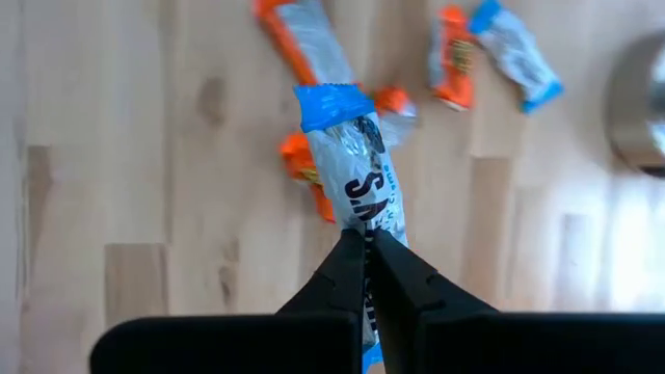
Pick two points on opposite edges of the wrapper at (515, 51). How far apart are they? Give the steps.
True span: about 3.2 cm
Edge pixels: (497, 64), (534, 39)
Span in the image = sqrt((534 - 497)^2 + (64 - 39)^2) = 45 px
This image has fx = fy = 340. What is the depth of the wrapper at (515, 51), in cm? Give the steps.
Distance from the camera = focal length * true span / span in the image = 340 * 3.2 / 45 = 24.2 cm
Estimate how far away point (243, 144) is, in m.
0.236
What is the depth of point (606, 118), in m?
0.288
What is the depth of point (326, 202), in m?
0.232
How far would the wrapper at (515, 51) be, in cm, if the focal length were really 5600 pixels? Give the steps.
Distance from the camera = focal length * true span / span in the image = 5600 * 3.2 / 45 = 398.2 cm
